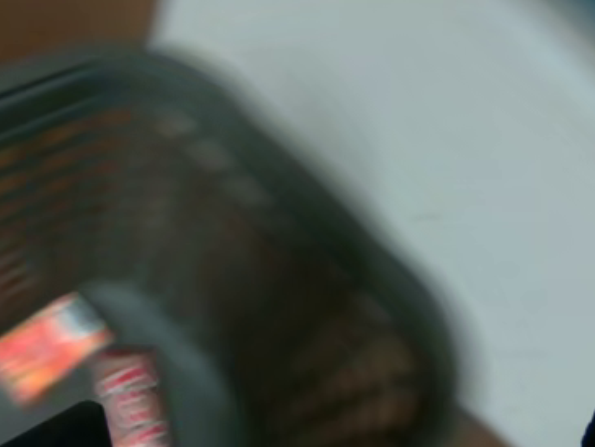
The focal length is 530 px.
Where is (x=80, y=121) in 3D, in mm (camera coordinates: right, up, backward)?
(-131, 62, -336)

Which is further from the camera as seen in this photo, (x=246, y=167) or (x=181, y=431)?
(x=181, y=431)

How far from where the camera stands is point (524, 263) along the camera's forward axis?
441 mm

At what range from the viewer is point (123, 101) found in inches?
13.38

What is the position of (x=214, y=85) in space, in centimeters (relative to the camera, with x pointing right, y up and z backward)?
(-5.1, 8.6, -34.1)

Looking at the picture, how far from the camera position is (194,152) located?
13.88 inches

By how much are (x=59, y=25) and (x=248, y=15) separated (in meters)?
0.159

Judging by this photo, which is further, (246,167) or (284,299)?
(284,299)

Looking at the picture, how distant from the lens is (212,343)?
0.468m

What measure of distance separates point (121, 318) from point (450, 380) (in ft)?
1.062

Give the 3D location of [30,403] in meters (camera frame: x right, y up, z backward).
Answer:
(-0.214, -0.145, -0.436)

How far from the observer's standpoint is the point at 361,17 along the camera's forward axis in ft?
1.362

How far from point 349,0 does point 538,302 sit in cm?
30.1

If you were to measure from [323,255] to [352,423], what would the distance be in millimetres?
111

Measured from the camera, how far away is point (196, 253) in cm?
41.0

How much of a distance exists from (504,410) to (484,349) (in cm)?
9.2

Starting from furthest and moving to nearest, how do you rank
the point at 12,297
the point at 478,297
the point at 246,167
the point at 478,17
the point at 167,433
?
the point at 478,297, the point at 167,433, the point at 12,297, the point at 478,17, the point at 246,167

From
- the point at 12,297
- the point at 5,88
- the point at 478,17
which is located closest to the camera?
the point at 5,88

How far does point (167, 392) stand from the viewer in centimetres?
47.9

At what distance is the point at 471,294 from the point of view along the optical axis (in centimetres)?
49.4

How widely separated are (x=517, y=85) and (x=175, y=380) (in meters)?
0.381

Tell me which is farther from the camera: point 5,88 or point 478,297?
point 478,297

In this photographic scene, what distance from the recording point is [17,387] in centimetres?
43.8
